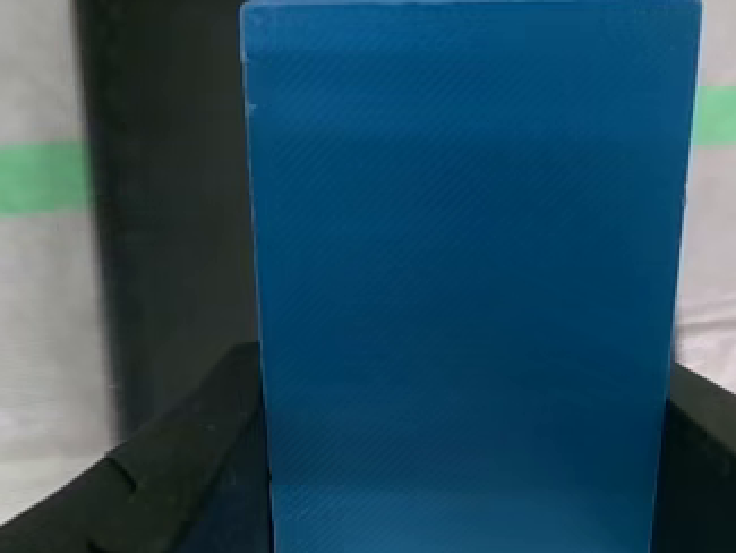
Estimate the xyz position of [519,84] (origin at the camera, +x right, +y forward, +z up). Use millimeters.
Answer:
(13, 77, 17)

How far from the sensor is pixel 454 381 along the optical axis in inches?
3.38

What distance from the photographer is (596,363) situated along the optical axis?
0.279 ft

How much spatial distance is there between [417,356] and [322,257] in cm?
1.3

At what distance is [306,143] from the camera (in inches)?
3.08

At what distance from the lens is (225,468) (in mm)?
73

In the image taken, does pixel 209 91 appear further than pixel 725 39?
No

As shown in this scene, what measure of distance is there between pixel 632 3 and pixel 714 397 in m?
0.040

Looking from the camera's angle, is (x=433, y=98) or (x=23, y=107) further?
(x=23, y=107)

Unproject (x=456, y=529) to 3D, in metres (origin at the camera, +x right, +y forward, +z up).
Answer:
(0.009, 0.092, -0.026)

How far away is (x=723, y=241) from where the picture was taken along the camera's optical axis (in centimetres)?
28.0

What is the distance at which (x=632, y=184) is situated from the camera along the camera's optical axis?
0.259 ft

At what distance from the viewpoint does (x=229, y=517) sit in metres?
0.074

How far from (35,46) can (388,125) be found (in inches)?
7.35

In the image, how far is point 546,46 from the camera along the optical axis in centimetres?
7.6

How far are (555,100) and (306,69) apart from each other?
22mm

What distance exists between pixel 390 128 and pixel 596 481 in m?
0.041

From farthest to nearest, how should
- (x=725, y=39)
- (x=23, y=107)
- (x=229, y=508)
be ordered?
(x=725, y=39) → (x=23, y=107) → (x=229, y=508)

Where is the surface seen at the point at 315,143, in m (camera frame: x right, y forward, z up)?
(-0.005, 0.078, 0.012)

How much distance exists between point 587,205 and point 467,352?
0.058 ft

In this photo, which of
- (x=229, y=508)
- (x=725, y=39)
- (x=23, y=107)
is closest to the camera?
(x=229, y=508)

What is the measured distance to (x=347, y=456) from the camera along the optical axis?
0.088m
